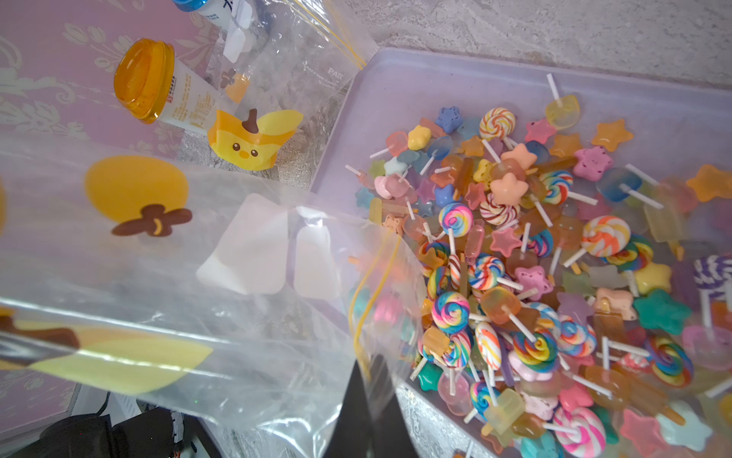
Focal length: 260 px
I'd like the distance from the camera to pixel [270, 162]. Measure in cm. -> 31.3 cm.
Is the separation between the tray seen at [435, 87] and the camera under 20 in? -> Yes.
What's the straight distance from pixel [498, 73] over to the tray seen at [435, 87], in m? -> 0.056 m.
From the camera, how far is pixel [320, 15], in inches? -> 9.5 in.
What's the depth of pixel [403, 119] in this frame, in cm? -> 26.6 cm.
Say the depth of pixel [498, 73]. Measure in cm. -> 22.7 cm.
